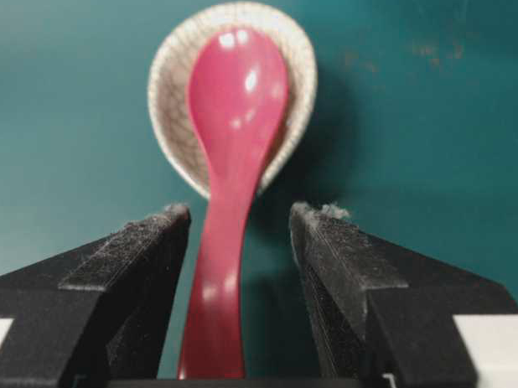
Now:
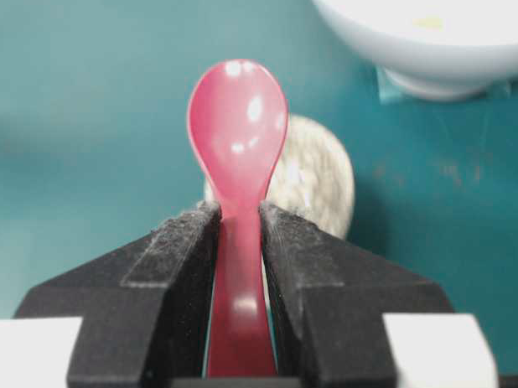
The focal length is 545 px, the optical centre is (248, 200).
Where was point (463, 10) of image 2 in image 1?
out of view
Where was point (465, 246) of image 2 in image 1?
[444, 133]
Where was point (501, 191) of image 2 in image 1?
[484, 69]
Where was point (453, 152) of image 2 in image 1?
[430, 30]
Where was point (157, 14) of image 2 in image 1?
out of view
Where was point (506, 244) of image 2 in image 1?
[490, 127]
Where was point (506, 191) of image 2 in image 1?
[490, 69]
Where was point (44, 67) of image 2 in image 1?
out of view
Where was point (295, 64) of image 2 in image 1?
out of view
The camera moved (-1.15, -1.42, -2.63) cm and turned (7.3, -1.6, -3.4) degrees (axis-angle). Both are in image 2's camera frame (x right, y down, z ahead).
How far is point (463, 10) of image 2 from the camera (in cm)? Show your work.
Same point in image 1: out of view, so can't triangulate
Depth by eye ≈ 30.0 cm
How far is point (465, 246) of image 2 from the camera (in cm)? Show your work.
Same point in image 1: (444, 133)
Lens distortion: small
Without the rotation = (444, 133) rotated by (-7.3, 1.6, 3.4) degrees = (462, 215)
Disparity in y = 215 - 246 = -31 px
Pixels from centre = 215 - 200 = 15 px
Depth = (focal length × move down - pixels from centre × move ahead) / disparity = (545 × (-1.42) - 15 × (-2.63)) / (-31) = (-773.9 - (-39.45)) / (-31) = -734.45 / (-31) = 23.7 cm
